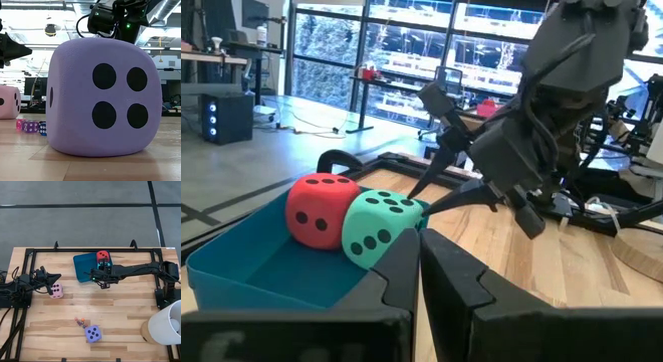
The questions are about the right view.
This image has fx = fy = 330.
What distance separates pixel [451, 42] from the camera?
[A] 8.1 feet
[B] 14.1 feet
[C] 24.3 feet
B
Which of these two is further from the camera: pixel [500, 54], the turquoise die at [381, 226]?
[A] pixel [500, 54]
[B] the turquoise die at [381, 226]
A
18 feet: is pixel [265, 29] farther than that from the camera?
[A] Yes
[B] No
B
